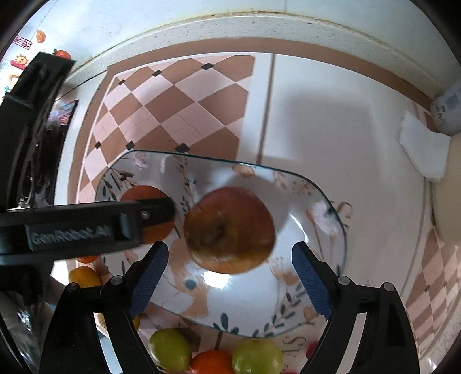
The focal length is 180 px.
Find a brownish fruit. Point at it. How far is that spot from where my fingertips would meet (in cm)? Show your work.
Where the fingertips would meet: at (231, 244), depth ≈ 12.9 cm
Brownish fruit: at (229, 230), depth ≈ 10.5 cm
Ahead = object depth - fingertip depth = 10.5 - 12.9 = -2.4 cm
Right of the fingertips ≈ -0.1 cm
Down from the fingertips ≈ -1.5 cm
Straight-line distance = √(ahead² + right² + down²) = √((-2.4)² + (-0.1)² + (-1.5)²) = 2.8 cm
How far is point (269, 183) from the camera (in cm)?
14.4
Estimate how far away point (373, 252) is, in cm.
13.7
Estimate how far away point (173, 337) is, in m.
0.147
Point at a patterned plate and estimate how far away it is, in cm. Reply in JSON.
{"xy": [263, 301], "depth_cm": 15.0}
